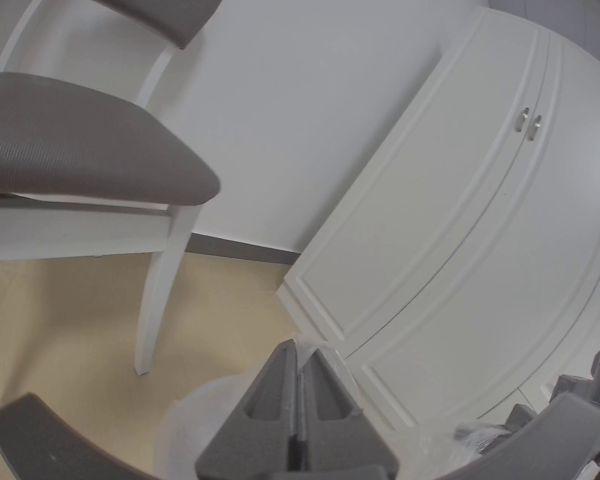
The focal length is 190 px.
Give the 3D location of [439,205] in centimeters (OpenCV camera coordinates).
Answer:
(39.6, -9.9, 48.0)

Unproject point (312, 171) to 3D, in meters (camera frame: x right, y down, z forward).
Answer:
(0.056, -0.296, 0.814)

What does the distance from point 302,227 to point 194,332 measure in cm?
71.0

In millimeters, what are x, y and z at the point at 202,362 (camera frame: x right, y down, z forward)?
(-241, 304, 398)

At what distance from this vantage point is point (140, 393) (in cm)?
24.5

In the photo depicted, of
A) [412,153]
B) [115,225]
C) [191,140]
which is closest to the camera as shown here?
[115,225]

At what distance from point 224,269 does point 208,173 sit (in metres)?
0.665

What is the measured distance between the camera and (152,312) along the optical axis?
8.65 inches

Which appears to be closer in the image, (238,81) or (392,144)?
(238,81)

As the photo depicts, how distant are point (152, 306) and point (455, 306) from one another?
641 mm

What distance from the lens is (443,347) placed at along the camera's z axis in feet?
1.326

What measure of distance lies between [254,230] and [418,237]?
64.2cm

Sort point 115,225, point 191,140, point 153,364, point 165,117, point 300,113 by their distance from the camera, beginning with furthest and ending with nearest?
point 300,113 → point 191,140 → point 165,117 → point 153,364 → point 115,225

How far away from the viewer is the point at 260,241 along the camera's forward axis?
0.919 m

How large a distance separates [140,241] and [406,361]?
2.122 feet

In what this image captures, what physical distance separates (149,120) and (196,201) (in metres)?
0.206

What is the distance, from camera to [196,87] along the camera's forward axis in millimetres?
399

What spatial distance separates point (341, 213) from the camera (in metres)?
0.688

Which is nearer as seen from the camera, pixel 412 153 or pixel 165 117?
pixel 165 117

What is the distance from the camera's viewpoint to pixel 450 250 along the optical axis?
445 mm

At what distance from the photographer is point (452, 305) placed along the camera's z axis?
416 mm

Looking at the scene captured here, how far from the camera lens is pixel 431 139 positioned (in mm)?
510

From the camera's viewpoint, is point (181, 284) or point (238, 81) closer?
point (238, 81)
